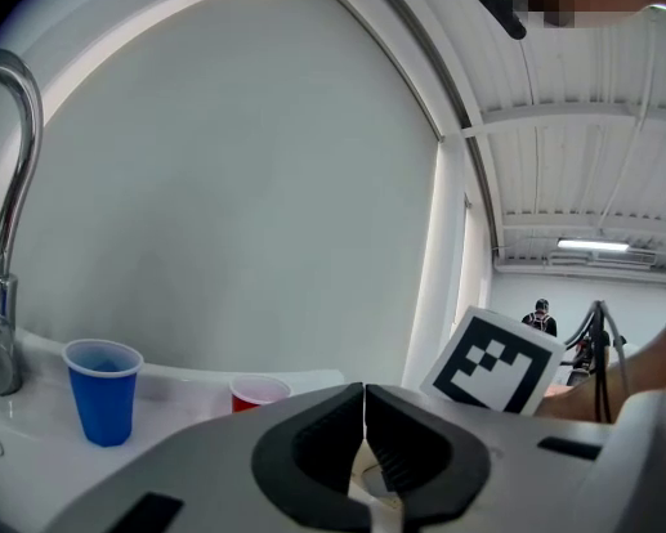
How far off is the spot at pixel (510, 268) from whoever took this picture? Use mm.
Approximately 2860 millimeters.
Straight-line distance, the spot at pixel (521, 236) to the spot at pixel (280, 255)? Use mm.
It's about 3804 millimeters.
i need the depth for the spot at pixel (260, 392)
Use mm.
The depth is 216 millimeters.
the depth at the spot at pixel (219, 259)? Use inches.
The spot at pixel (219, 259) sits about 16.5 inches away.
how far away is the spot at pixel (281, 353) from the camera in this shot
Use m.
It's about 0.512 meters away.
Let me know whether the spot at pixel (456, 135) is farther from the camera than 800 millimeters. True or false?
True
